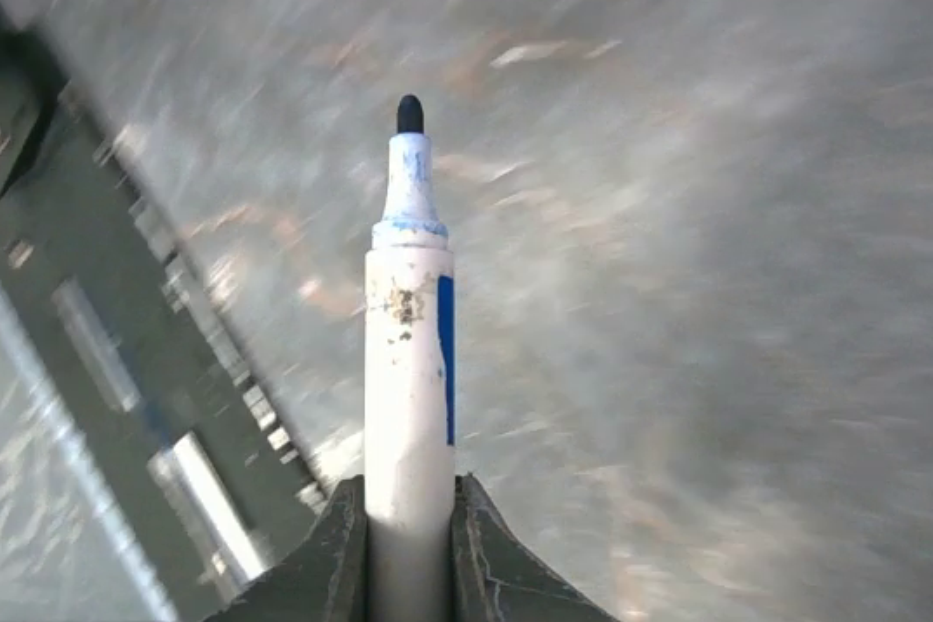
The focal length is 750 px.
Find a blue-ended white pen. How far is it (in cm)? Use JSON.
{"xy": [407, 264], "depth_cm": 12.0}
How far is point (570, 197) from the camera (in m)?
0.217
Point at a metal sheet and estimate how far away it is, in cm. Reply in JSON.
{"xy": [801, 200], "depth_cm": 18.6}
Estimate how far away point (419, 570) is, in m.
0.116
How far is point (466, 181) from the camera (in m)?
0.235
